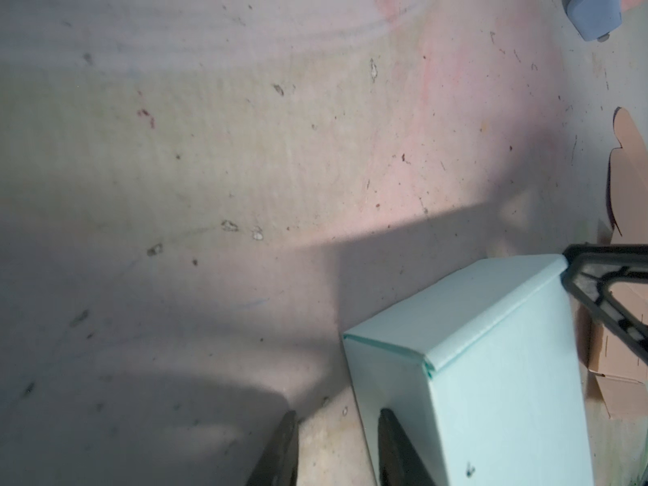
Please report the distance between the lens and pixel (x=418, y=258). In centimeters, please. About 13.2 cm.
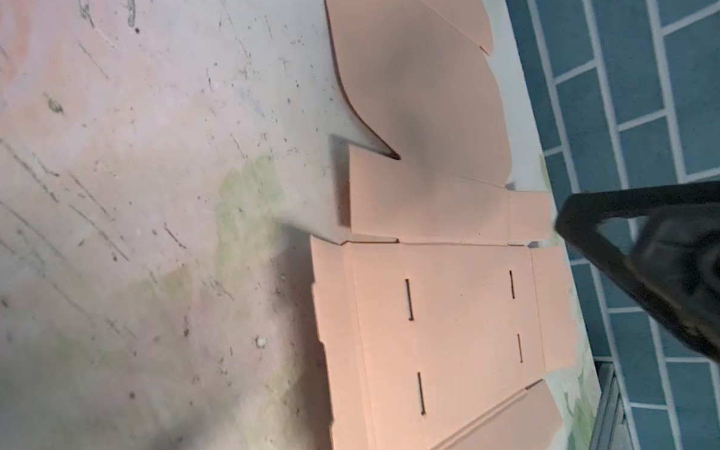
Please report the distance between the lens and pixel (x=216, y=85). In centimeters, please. About 14.7 cm.
